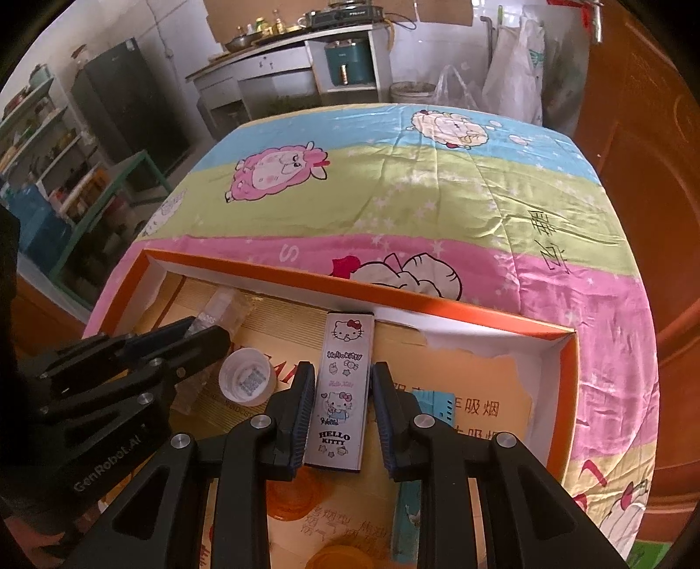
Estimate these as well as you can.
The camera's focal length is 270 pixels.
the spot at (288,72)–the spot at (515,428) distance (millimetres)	1861
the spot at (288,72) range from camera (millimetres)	1189
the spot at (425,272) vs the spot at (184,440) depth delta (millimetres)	93
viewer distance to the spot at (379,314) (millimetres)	135
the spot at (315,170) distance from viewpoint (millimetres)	234
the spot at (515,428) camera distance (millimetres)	98
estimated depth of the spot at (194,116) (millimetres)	1790
